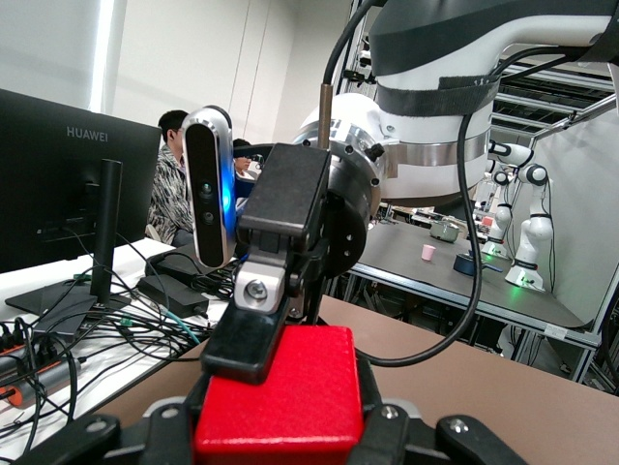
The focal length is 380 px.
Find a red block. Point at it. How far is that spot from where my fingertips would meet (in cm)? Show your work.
Where the fingertips would meet: at (289, 378), depth ≈ 16.4 cm
Red block: at (300, 418), depth ≈ 11.1 cm
Ahead = object depth − fingertip depth = 11.1 − 16.4 = -5.3 cm
Right of the fingertips ≈ 0.7 cm
Down from the fingertips ≈ -0.8 cm
Distance = √(ahead² + right² + down²) = √((-5.3)² + 0.7² + (-0.8)²) = 5.4 cm
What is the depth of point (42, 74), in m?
2.11
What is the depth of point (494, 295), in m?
1.90
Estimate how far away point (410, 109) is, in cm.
28.4
